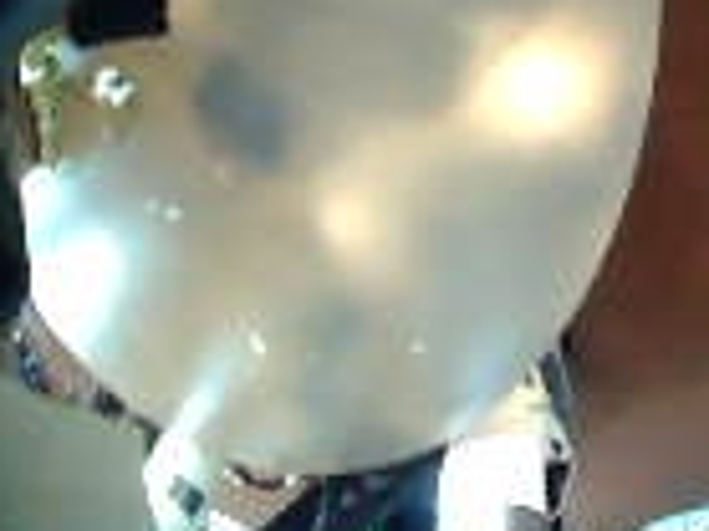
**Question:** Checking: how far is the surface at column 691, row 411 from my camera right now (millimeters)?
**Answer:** Roughly 1155mm.

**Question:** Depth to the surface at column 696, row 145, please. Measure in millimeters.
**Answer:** Roughly 659mm.

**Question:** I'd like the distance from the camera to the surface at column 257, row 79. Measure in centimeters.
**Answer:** Roughly 22.3cm.

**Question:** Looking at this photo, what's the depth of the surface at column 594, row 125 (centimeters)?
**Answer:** Roughly 15.8cm.

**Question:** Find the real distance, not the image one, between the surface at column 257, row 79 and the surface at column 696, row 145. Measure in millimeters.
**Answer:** Roughly 1013mm.

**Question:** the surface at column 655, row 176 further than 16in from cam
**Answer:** Yes.

